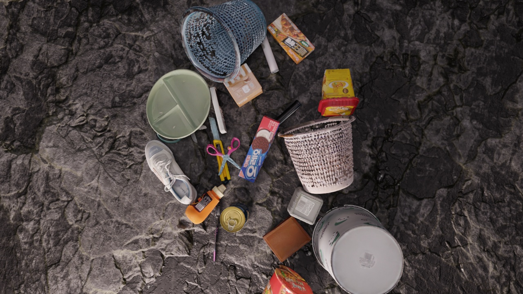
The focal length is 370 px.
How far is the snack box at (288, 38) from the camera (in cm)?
120.4
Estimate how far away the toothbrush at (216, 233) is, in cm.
120.3
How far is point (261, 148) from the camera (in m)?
1.139
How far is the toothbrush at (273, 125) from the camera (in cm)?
119.8
